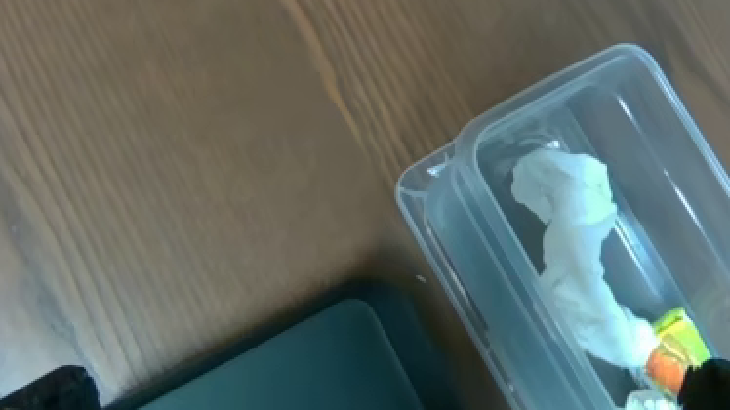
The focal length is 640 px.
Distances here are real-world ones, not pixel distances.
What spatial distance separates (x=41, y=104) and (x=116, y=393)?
0.541 ft

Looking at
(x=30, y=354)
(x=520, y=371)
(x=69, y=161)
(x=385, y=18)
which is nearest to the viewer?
(x=30, y=354)

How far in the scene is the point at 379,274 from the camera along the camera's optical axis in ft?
1.26

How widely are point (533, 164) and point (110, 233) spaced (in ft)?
0.84

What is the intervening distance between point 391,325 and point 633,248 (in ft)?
0.57

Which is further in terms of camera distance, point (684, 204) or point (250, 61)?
point (250, 61)

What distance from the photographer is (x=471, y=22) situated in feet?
1.44

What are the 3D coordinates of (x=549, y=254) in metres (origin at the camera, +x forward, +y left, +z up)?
(0.390, -0.114, -0.031)

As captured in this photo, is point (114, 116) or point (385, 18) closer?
point (114, 116)

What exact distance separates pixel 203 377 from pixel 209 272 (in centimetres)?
5.7

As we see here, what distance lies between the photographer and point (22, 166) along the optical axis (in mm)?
351

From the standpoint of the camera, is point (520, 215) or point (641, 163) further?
point (520, 215)

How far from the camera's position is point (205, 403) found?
0.34 metres

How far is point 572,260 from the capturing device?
0.38m

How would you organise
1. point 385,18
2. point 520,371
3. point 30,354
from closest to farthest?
point 30,354
point 520,371
point 385,18

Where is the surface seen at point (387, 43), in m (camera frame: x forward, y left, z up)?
(0.418, -0.015, 0.108)

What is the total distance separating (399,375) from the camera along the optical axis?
1.218ft

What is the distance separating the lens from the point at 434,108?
41.6 cm

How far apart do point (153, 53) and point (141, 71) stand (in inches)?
0.53

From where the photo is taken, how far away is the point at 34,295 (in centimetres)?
34.0

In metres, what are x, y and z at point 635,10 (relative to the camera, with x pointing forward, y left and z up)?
(0.475, -0.209, 0.150)

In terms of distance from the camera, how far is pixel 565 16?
1.501 ft

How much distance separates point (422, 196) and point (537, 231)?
0.255 feet
